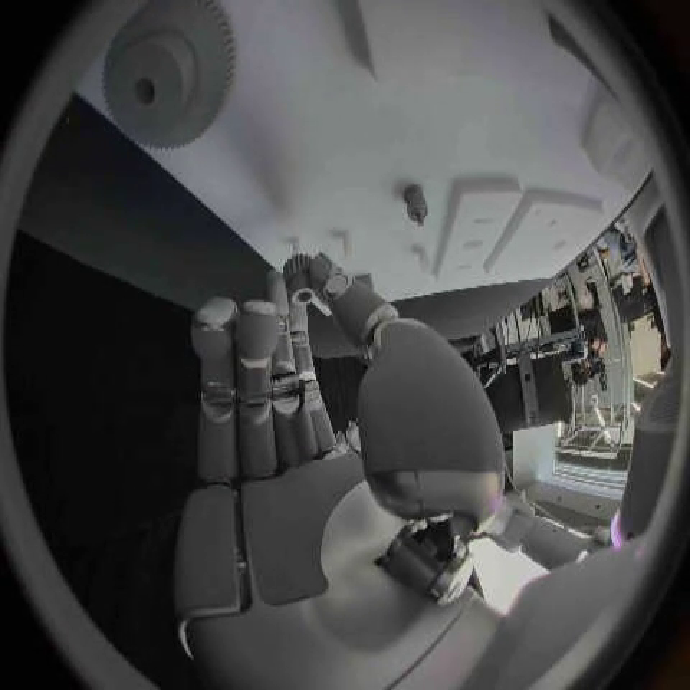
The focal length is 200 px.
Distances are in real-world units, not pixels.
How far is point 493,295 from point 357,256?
263mm

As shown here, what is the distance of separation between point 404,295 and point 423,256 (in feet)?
0.311

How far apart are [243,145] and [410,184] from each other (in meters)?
0.098

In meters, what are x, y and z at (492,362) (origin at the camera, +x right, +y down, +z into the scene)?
(0.882, 0.089, 0.916)

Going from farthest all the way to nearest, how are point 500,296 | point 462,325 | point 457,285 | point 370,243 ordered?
point 462,325 → point 500,296 → point 457,285 → point 370,243

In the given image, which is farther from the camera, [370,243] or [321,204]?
[370,243]

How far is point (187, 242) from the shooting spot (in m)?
0.128

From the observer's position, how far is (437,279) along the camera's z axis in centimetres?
21.4

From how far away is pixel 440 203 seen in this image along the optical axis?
0.373 feet

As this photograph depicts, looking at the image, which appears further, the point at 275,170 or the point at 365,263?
the point at 365,263

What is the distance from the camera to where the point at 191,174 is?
7.6 cm

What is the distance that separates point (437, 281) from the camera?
21.9 centimetres

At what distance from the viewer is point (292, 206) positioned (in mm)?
114

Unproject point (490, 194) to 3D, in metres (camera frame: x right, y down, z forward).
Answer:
(0.100, -0.079, 0.091)

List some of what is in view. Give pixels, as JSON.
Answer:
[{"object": "board", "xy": [433, 102]}, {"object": "grey gear", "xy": [171, 71]}]

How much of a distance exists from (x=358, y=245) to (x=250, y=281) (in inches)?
4.96

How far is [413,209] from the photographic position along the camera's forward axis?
0.336 feet

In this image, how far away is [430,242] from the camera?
0.504 ft
